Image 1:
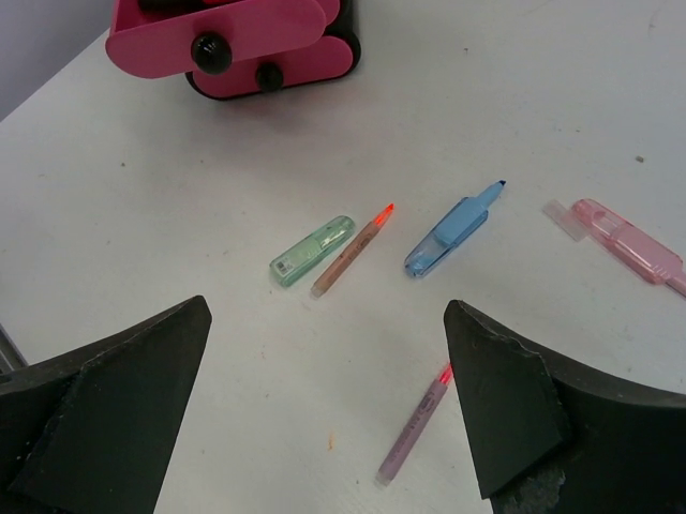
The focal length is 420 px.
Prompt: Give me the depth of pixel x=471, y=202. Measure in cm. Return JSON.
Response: {"result_cm": 35.7}

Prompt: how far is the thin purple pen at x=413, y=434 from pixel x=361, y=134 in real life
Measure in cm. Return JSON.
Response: {"result_cm": 28.8}

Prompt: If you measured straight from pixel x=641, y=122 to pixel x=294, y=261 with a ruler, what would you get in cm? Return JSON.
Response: {"result_cm": 32.9}

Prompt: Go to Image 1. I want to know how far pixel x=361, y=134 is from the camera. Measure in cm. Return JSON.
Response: {"result_cm": 43.0}

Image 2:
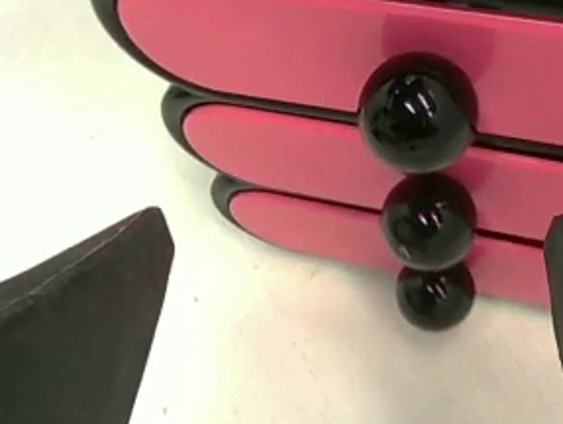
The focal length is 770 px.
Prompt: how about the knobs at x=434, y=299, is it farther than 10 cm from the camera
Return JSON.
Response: {"result": true}

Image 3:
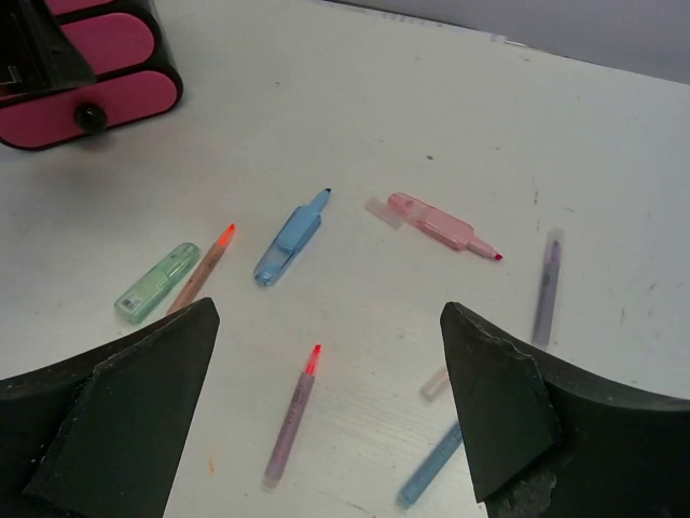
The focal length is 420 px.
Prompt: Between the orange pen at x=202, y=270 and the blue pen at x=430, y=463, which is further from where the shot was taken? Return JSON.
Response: {"result": "orange pen"}

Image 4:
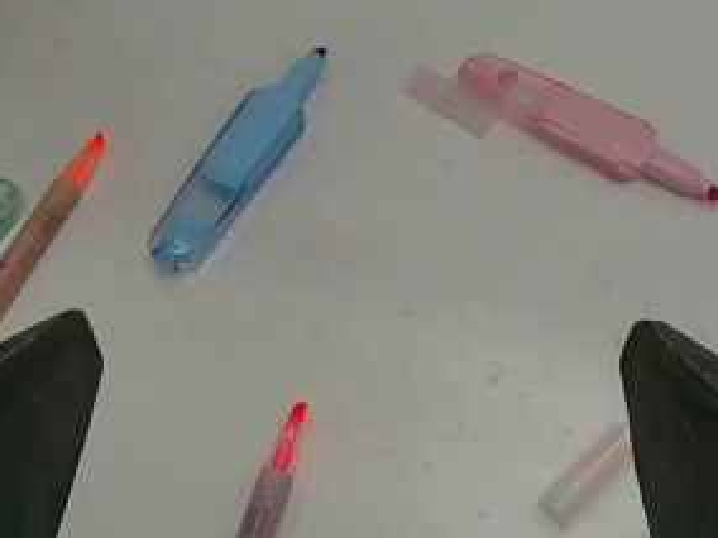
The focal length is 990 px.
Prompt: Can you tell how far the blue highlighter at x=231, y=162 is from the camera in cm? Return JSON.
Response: {"result_cm": 38.5}

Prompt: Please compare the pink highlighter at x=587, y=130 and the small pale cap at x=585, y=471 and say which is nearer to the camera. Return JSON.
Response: {"result": "small pale cap"}

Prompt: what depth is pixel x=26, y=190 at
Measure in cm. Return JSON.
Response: {"result_cm": 40.0}

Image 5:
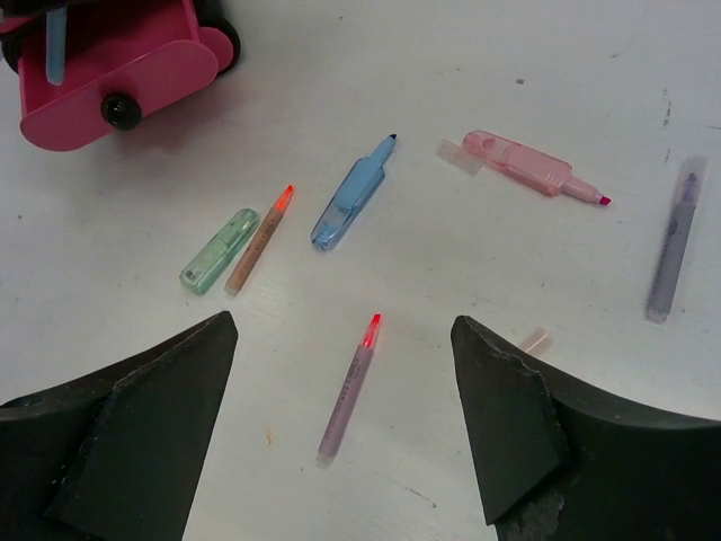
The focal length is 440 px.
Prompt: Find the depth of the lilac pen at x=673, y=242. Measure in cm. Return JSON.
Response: {"result_cm": 28.3}

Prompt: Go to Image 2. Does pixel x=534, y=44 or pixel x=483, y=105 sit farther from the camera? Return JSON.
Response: {"result": "pixel x=483, y=105"}

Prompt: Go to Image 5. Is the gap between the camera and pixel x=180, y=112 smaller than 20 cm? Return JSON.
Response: {"result": false}

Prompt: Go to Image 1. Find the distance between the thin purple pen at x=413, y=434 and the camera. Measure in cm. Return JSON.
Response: {"result_cm": 29.6}

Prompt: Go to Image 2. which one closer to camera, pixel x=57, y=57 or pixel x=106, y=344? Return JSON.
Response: {"result": "pixel x=106, y=344"}

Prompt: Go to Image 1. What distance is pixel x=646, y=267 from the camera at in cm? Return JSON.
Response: {"result_cm": 30.7}

